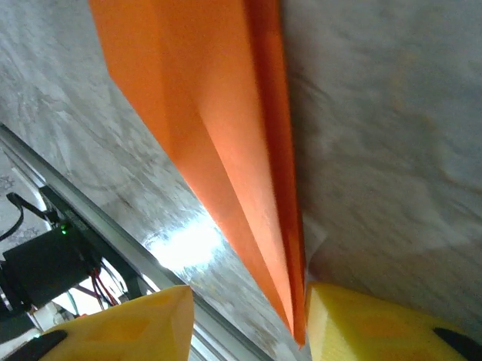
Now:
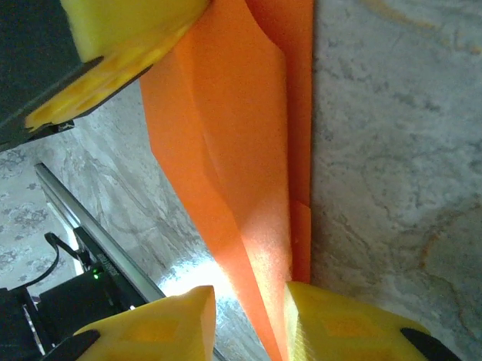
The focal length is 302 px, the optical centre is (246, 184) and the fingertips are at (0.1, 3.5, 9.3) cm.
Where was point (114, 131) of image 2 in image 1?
[58, 49]
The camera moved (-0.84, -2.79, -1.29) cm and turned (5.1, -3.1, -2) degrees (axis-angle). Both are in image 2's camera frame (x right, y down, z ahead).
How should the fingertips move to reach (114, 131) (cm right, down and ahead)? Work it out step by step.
Same point in image 1: (58, 49)
Lens distortion: small
Without the rotation = (58, 49) rotated by (-5.1, 3.1, 2) degrees = (90, 78)
Parallax in y = 78 - 131 = -53 px
Pixels from centre = 78 - 184 = -106 px
Depth = (focal length * move down - pixels from centre * move ahead) / parallax = (302 * (-2.79) - (-106) * (-1.29)) / (-53) = (-842.58 - 136.74) / (-53) = -979.32 / (-53) = 18.5 cm
Right of the camera = (x - centre x) * depth / focal length = (114 - 246) * 18.5 / 302 = -8.1 cm
Down from the camera = (y - centre y) * depth / focal length = (131 - 184) * 18.5 / 302 = -3.2 cm
From the fingertips = (right, down, depth) - fingertips = (-8.1, -3.2, 18.5) - (0.1, 3.5, 9.3) = (-8.2, -6.7, 9.2) cm
Between the fingers? no
